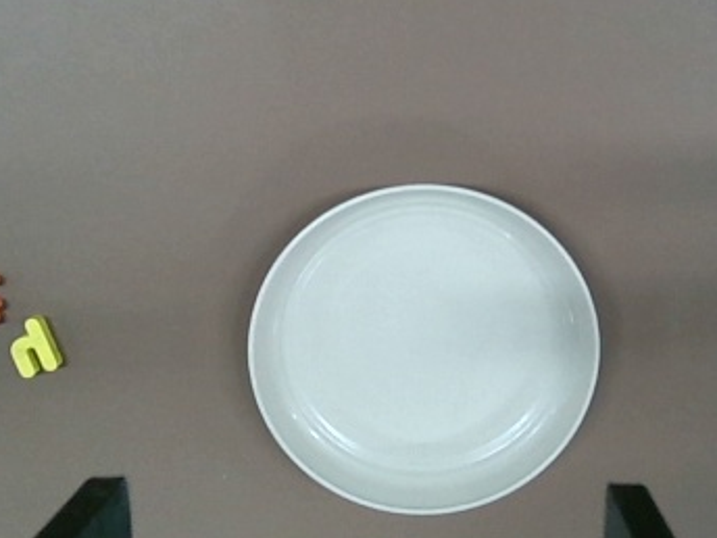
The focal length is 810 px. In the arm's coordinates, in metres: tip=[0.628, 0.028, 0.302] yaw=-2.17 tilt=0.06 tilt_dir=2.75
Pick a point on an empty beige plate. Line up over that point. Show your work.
Empty beige plate: at (426, 347)
Going straight down, the gripper lands at: (397, 221)
Offset right in the picture ≈ 0.016 m
Offset up in the picture ≈ -0.076 m
Picture right, in the arm's axes = (cos(yaw), sin(yaw)) = (cos(-2.17), sin(-2.17)) = (-0.564, -0.826)
Picture up, in the arm's axes = (-sin(yaw), cos(yaw)) = (0.826, -0.564)
Move = offset right · picture right + offset up · picture up = 0.016 · (-0.564, -0.826) + (-0.076) · (0.826, -0.564) = (-0.072, 0.030) m
Goal = tip + move = (0.628, 0.028) + (-0.072, 0.030) = (0.556, 0.058) m
Length of the move = √((-0.072)² + 0.030²) = 0.078 m
Lined up before the move (within 0.02 m)? 0.078 ≥ 0.02, so no
